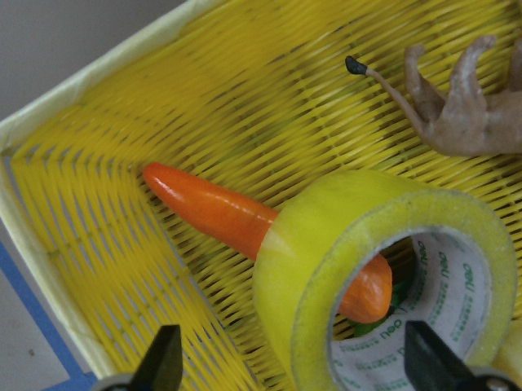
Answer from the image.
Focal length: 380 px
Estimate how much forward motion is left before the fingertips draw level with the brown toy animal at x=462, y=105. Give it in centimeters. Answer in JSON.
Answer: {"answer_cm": 2.2}
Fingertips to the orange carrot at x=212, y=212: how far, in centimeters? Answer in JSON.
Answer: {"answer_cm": 6.7}
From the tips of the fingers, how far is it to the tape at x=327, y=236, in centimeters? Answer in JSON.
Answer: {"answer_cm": 4.7}
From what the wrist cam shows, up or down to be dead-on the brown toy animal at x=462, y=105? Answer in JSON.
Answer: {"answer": "up"}
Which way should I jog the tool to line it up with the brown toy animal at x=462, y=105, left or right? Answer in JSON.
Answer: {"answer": "right"}
